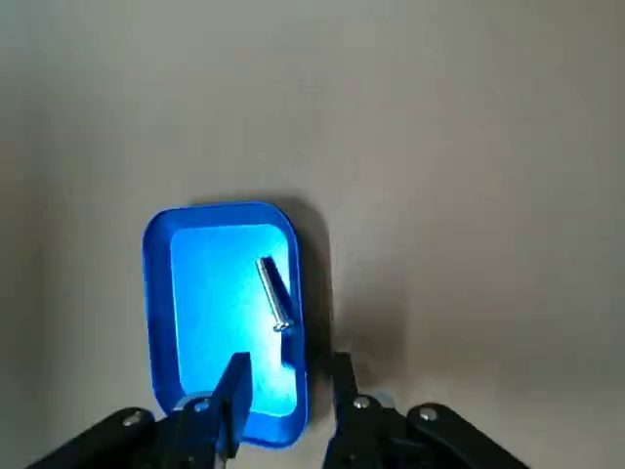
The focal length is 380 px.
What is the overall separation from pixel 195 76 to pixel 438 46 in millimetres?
116

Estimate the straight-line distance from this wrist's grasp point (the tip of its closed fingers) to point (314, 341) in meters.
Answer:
0.017

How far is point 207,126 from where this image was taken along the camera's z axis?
186mm

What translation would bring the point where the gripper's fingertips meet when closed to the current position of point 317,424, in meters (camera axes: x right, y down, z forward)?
(0.010, 0.031, 0.015)

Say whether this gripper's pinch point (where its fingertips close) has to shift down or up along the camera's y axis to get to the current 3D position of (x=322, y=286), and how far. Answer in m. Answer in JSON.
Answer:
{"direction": "up", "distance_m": 0.033}

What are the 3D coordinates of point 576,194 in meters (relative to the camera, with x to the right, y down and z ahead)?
(0.087, -0.014, 0.124)

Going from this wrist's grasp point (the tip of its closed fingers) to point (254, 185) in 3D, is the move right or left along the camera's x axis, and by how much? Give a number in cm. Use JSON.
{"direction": "left", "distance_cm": 1.9}

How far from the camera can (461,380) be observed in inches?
5.64

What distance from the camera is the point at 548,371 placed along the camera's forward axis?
131 millimetres

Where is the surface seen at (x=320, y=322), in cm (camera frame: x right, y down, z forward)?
(0.3, 3.8, 16.6)

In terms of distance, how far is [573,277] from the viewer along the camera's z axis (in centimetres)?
12.6

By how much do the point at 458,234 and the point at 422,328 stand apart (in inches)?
1.55

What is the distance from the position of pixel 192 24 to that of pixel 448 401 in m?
0.207

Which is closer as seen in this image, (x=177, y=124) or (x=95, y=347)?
(x=177, y=124)

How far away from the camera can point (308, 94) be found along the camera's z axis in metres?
0.163

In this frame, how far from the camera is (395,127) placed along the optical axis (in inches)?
5.82

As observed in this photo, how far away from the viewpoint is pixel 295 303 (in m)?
0.163

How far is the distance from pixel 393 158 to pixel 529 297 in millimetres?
71

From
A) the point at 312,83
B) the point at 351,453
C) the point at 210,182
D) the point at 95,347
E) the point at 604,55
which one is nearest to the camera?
the point at 351,453

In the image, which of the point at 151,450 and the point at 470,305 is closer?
the point at 151,450

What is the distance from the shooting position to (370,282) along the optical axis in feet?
0.511

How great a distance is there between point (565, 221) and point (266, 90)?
5.14 inches

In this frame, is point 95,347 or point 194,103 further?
point 95,347

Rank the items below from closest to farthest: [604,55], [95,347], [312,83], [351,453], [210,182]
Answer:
[351,453] < [604,55] < [312,83] < [210,182] < [95,347]

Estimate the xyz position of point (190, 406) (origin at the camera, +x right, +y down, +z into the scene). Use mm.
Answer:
(-35, 48, 106)

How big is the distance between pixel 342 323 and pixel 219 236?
2.80 inches

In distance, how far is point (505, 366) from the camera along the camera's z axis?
136 millimetres
